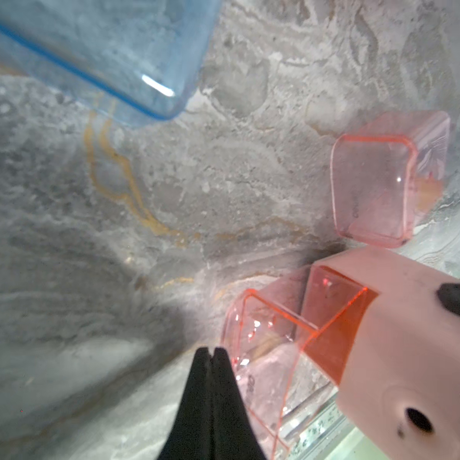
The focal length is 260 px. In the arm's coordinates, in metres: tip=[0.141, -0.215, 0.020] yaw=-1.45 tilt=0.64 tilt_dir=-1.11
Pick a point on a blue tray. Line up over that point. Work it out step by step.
Blue tray: at (89, 51)
Spot straight below the gripper: (196, 343)
Offset right in the picture ≈ -0.029 m
Offset up in the picture ≈ 0.093 m
Picture right, in the arm's axes = (cos(yaw), sin(yaw)) = (cos(-1.45), sin(-1.45)) = (0.121, -0.993)
Picture up, in the arm's axes = (-sin(yaw), cos(yaw)) = (0.993, 0.121)
Move = offset right × picture right + offset up × picture up = -0.029 × (0.121, -0.993) + 0.093 × (0.993, 0.121) = (0.089, 0.040) m
New position = tip + move = (0.141, -0.215) + (0.089, 0.040) = (0.230, -0.175) m
Distance to move = √(0.089² + 0.040²) = 0.098 m
Already lined up (within 0.02 m)? 0.098 ≥ 0.02, so no
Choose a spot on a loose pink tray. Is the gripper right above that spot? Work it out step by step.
Loose pink tray: at (376, 188)
Spot straight below the gripper: (196, 343)
Offset right in the picture ≈ 0.088 m
Offset up in the picture ≈ 0.054 m
Picture right, in the arm's axes = (cos(yaw), sin(yaw)) = (cos(-1.45), sin(-1.45)) = (0.121, -0.993)
Picture up, in the arm's axes = (-sin(yaw), cos(yaw)) = (0.993, 0.121)
Move = offset right × picture right + offset up × picture up = 0.088 × (0.121, -0.993) + 0.054 × (0.993, 0.121) = (0.064, -0.081) m
New position = tip + move = (0.141, -0.215) + (0.064, -0.081) = (0.205, -0.296) m
Distance to move = √(0.064² + (-0.081)²) = 0.103 m
Lined up (within 0.02 m)? 0.103 ≥ 0.02, so no
